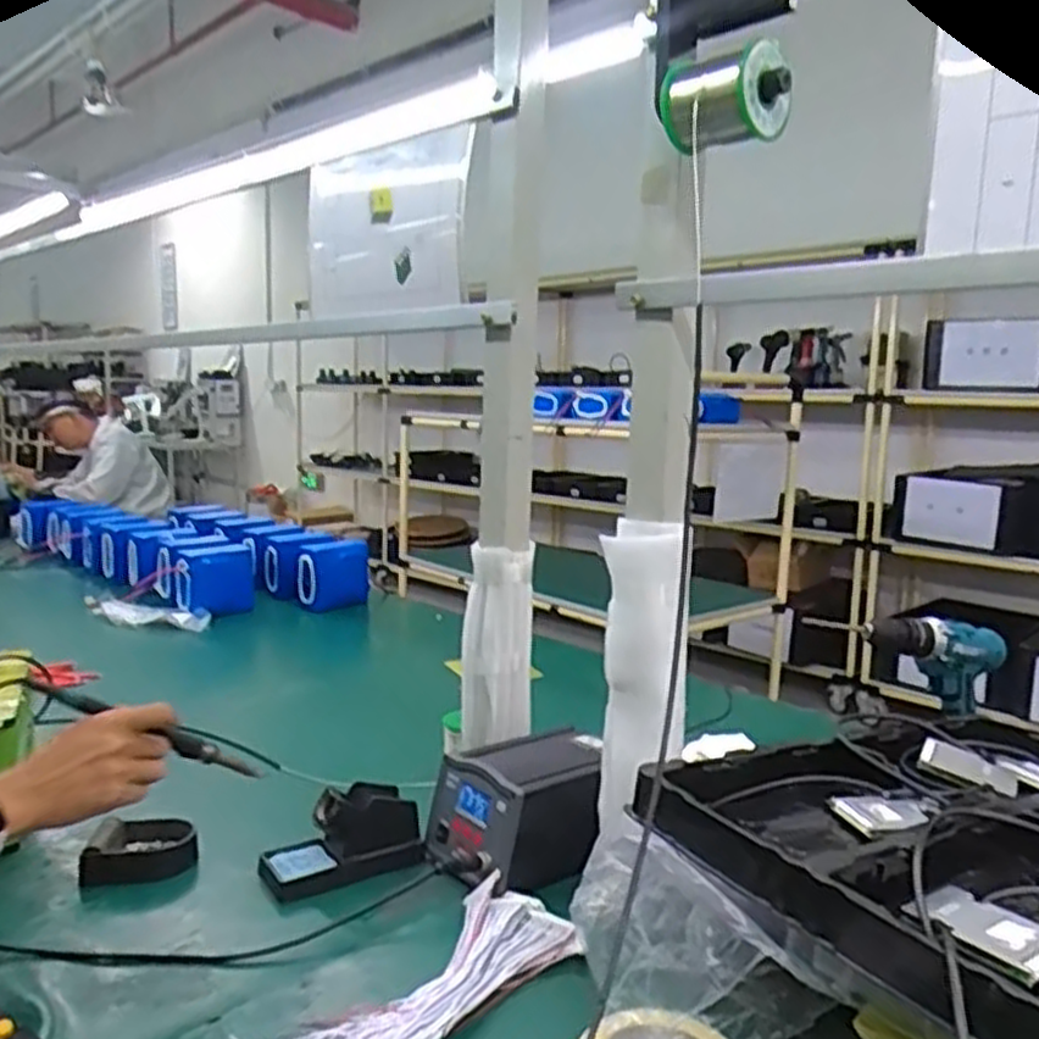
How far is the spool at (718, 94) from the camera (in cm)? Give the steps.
Endpoints: (657, 98), (791, 97)
Physical size ≈ 10.6 cm
Size in the image = √((791 - 657)² + (98 - 97)²) = 134 px
Focal length ≈ 870 px
Distance = focal length · physical size / size in the image = 870 · 10.6 / 134 = 68.8 cm
